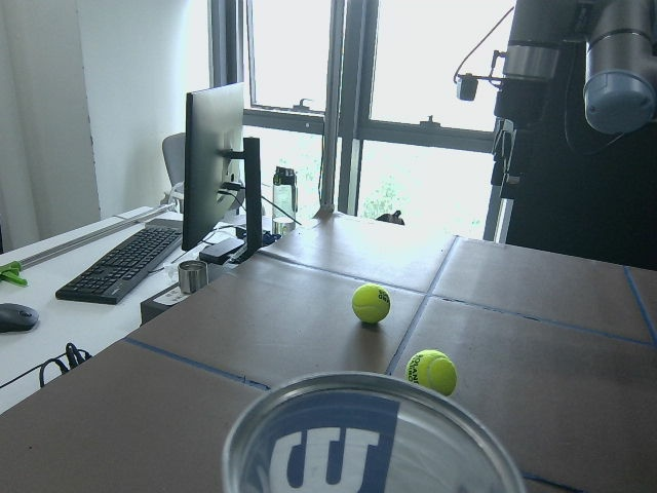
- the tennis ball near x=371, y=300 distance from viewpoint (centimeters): 80
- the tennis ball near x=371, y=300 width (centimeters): 6
